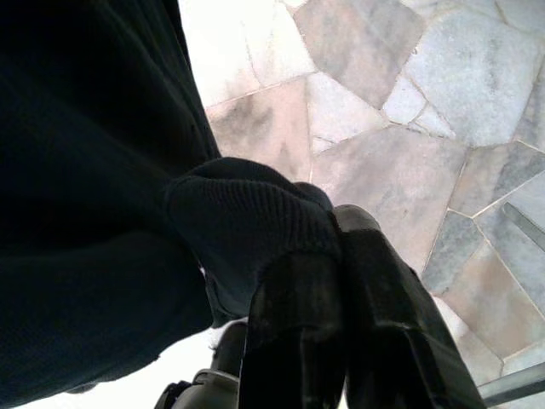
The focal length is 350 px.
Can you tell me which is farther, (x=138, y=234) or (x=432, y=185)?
(x=432, y=185)

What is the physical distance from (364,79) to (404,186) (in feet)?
0.843

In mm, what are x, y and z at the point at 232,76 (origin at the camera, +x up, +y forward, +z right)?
(282, 771, -84)

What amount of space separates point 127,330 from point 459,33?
97.4cm

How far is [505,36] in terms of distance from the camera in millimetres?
814

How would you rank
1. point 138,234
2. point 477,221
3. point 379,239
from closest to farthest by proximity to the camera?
point 379,239, point 138,234, point 477,221

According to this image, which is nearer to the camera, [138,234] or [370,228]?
[370,228]

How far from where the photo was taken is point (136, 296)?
0.085 metres

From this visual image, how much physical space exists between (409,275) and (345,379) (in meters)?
0.022

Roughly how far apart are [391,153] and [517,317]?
0.418m

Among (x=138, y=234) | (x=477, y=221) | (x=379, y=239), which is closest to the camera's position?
(x=379, y=239)

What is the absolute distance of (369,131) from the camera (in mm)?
755

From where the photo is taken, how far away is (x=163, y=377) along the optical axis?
65.4cm

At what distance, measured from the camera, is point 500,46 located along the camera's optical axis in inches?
31.87

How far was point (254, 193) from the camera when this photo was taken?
0.072m

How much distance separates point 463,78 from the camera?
790 mm

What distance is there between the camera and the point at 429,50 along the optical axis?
2.621 ft

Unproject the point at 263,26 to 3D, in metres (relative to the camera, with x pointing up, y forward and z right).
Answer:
(0.406, 0.794, -0.016)

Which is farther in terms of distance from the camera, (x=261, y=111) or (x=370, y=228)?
(x=261, y=111)

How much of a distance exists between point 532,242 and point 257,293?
867 mm

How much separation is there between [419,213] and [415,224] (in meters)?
0.025

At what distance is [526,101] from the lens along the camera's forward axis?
783mm

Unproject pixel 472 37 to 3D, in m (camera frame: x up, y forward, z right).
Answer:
(0.390, 0.811, 0.480)
